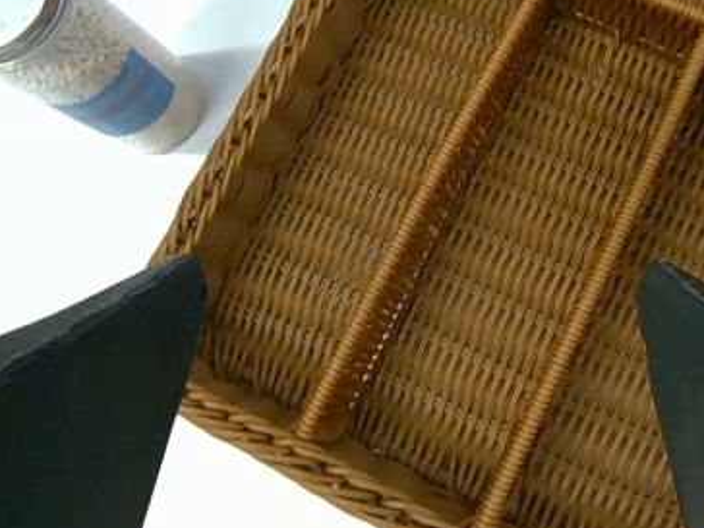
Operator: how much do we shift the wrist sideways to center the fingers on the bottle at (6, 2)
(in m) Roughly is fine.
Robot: 0.17 metres to the left
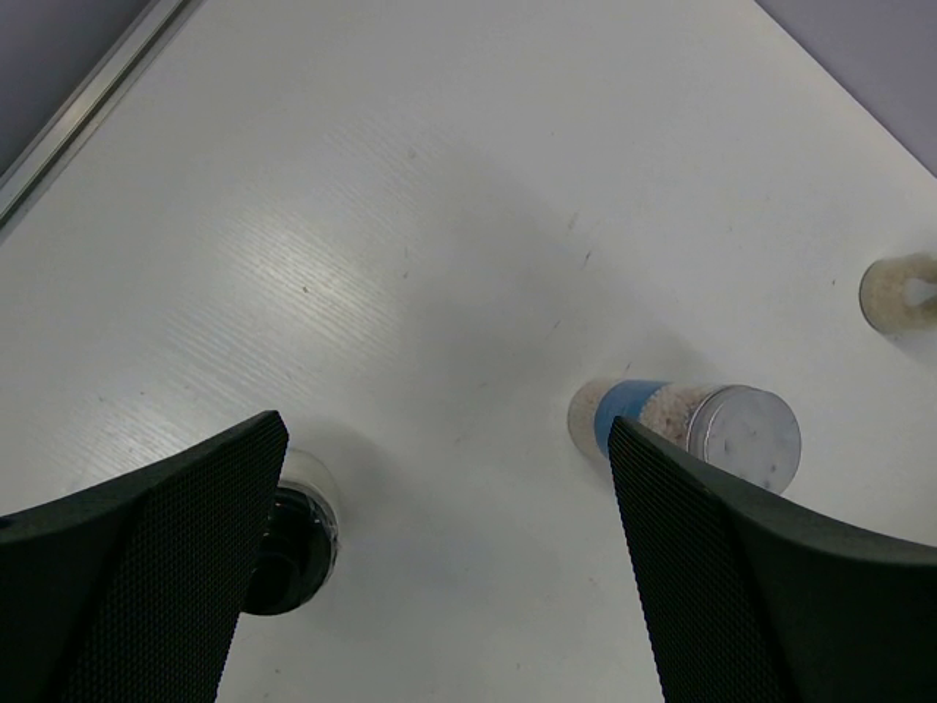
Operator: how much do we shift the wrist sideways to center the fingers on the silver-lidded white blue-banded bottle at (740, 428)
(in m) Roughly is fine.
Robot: 0.13 metres to the right
